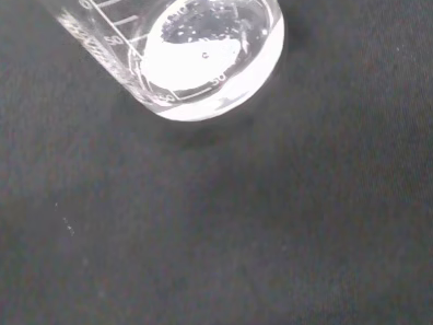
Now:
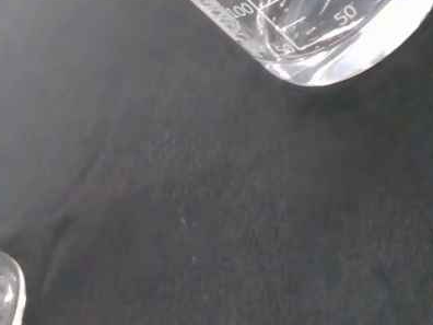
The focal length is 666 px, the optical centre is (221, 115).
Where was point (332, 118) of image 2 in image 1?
[199, 150]
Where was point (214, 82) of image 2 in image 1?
[84, 103]
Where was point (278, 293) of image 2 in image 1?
[165, 289]
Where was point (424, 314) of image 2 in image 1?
[277, 301]
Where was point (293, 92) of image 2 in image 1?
[162, 123]
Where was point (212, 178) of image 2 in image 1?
[93, 192]
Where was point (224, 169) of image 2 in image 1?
[104, 184]
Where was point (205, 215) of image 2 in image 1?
[90, 223]
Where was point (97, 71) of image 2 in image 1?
out of view
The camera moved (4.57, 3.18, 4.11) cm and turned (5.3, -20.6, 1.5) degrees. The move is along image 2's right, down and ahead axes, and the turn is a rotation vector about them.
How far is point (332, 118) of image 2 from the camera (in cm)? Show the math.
Same point in image 1: (199, 150)
Lens distortion: small
Without the rotation = (199, 150) rotated by (-5.3, 20.6, -1.5) degrees = (450, 214)
Disparity in x = 450 - 332 = 118 px
Pixels from centre = 450 - 221 = 229 px
Depth = (focal length · move right - pixels from centre · move ahead) / disparity = (666 · 4.57 - 229 · 4.11) / 118 = (3043.62 - 941.19) / 118 = 2102.43 / 118 = 17.8 cm
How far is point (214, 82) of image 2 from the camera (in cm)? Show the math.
Same point in image 1: (84, 103)
Lens distortion: small
Without the rotation = (84, 103) rotated by (-5.3, 20.6, -1.5) degrees = (327, 166)
Disparity in x = 327 - 214 = 113 px
Pixels from centre = 327 - 221 = 106 px
Depth = (focal length · move right - pixels from centre · move ahead) / disparity = (666 · 4.57 - 106 · 4.11) / 113 = (3043.62 - 435.66) / 113 = 2607.96 / 113 = 23.1 cm
